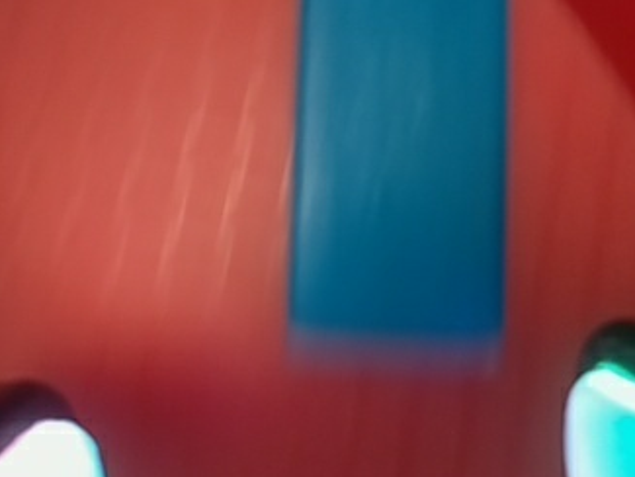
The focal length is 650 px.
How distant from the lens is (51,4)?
0.099 metres

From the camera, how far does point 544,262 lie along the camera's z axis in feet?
0.323

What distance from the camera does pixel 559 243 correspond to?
9.8 cm

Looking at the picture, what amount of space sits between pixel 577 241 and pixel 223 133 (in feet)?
0.187

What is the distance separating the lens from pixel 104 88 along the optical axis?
0.099m

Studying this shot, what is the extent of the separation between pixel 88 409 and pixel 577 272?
0.077 m

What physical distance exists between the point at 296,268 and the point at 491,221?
0.030 meters

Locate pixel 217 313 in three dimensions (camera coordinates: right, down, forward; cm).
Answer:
(-1.5, 1.1, 9.8)

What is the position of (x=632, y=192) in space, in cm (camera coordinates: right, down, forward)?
(4.9, -0.7, 9.8)

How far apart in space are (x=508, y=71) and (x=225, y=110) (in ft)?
0.146

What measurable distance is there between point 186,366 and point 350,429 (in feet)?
0.086

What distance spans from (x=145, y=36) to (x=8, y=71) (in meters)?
0.022

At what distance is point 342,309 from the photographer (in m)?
0.098

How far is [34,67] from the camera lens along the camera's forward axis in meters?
0.099

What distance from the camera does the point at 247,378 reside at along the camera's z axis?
0.099m

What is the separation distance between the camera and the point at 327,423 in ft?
0.324

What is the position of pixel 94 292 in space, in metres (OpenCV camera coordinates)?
(-0.034, 0.008, 0.098)

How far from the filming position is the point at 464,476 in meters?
0.099
